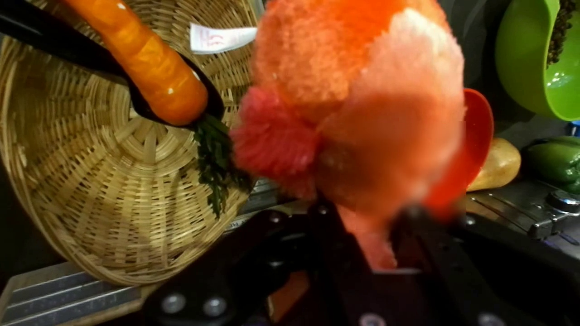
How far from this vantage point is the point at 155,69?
8.11 inches

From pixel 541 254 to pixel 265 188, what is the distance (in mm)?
267

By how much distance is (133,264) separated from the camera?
0.252 m

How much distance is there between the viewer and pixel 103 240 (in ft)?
0.817

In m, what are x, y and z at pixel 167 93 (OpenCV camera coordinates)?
(-0.079, -0.045, 0.214)

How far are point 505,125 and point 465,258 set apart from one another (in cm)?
48.6

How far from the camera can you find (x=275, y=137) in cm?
12.8

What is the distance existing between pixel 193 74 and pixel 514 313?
213 mm

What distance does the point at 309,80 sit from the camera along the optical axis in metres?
0.120

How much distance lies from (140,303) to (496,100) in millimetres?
492

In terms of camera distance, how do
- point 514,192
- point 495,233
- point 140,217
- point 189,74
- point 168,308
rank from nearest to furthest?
point 168,308 < point 495,233 < point 189,74 < point 140,217 < point 514,192

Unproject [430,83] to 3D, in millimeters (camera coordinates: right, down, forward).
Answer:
(47, -27, 112)

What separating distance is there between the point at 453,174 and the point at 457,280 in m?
0.385

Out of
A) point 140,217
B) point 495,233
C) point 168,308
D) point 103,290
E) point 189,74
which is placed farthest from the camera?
point 140,217

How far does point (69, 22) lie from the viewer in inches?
8.04

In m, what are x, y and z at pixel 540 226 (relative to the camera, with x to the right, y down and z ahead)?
(0.280, 0.071, 0.373)

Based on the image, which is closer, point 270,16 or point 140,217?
point 270,16

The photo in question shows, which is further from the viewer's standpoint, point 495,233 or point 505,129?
point 505,129

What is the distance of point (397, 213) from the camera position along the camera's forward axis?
0.439 ft

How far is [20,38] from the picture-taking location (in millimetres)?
185

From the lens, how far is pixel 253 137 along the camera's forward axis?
129 mm

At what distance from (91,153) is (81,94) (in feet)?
0.150

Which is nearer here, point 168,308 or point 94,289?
point 168,308
